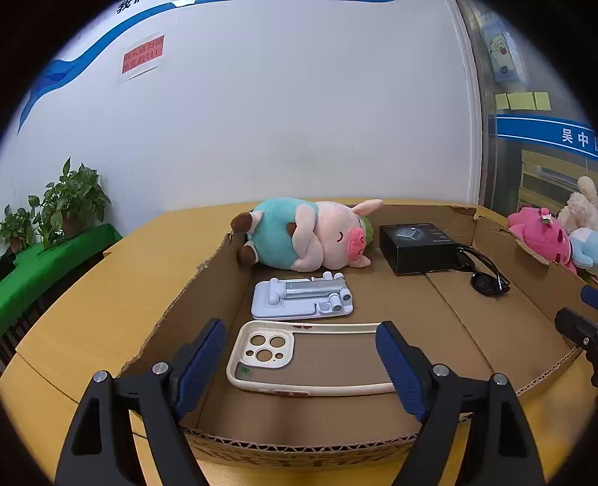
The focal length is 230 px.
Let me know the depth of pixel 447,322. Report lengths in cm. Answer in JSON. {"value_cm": 20.9}
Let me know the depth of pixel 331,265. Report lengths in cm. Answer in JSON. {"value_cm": 30.1}
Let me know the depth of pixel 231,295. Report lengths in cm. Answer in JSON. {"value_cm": 23.1}
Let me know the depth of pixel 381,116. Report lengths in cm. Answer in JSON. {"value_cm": 65.8}
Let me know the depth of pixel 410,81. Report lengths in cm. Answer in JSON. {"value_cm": 58.5}
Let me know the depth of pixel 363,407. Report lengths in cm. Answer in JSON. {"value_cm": 13.8}
